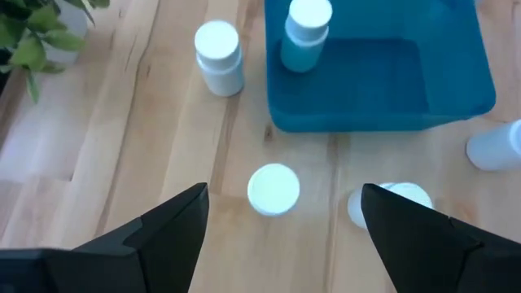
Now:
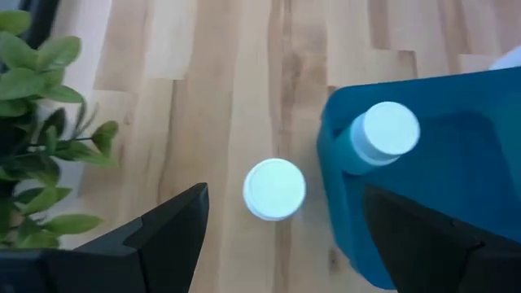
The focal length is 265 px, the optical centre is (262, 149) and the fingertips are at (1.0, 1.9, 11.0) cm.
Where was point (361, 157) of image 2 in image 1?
[293, 40]
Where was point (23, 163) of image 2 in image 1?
out of view
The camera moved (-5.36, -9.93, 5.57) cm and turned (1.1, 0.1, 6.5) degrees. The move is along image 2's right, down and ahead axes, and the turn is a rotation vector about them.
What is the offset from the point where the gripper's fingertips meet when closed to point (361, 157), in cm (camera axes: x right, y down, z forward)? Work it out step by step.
In image 1: (293, 40)
Lens distortion: small
Corrected for the turn = (293, 40) rotated by (-1.1, -0.1, -6.5) degrees = (280, 43)
Disparity in y = 43 - 157 = -114 px
Pixels from centre = 43 - 149 = -106 px
Depth = (focal length × move down - pixels from centre × move ahead) / disparity = (265 × (-9.93) - (-106) × 5.57) / (-114) = (-2631.45 - (-590.42)) / (-114) = -2041.03 / (-114) = 17.9 cm
Right of the camera = (x - centre x) × depth / focal length = (361 - 262) × 17.9 / 265 = 6.7 cm
Down from the camera = (y - centre y) × depth / focal length = (157 - 149) × 17.9 / 265 = 0.5 cm
From the fingertips = (right, down, depth) - fingertips = (6.7, 0.5, 17.9) - (1.0, 1.9, 11.0) = (5.7, -1.4, 6.9) cm
If I closed now, would that point be between the fingertips? no
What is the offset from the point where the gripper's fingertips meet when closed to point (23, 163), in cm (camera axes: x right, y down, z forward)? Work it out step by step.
In image 1: out of view, so can't triangulate
Depth ≈ 14.2 cm
Right of the camera ≈ -13.1 cm
Down from the camera ≈ 0.8 cm
From the fingertips = (right, down, depth) - fingertips = (-13.1, 0.8, 14.2) - (1.0, 1.9, 11.0) = (-14.1, -1.1, 3.2) cm
If I closed now, would that point be between the fingertips? no
